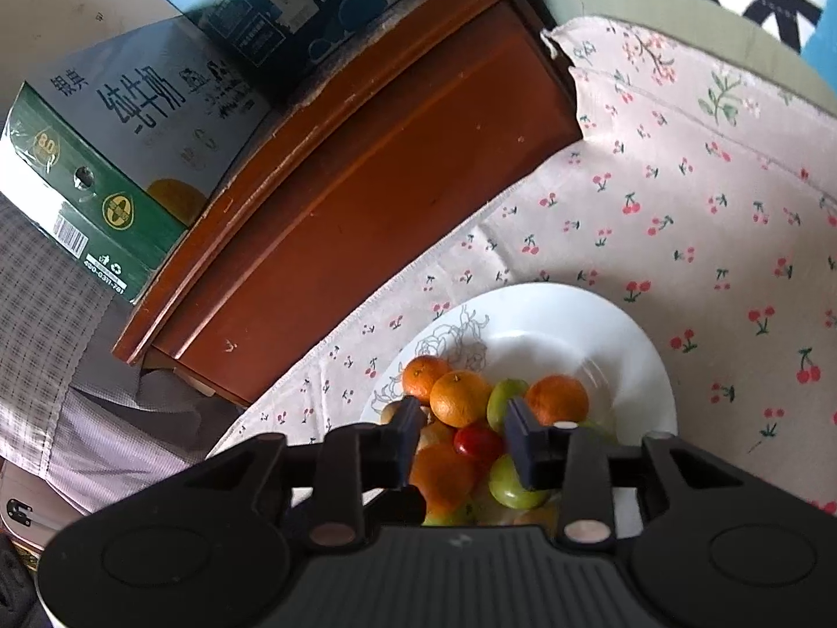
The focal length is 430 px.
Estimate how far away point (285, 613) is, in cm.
3.9
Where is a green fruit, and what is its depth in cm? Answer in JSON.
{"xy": [505, 487], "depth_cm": 18.4}
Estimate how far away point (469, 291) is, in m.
0.314
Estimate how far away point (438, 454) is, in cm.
21.5
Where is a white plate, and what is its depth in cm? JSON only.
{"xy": [528, 332], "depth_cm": 25.2}
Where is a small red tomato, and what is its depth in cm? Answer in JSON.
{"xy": [479, 442], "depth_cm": 21.7}
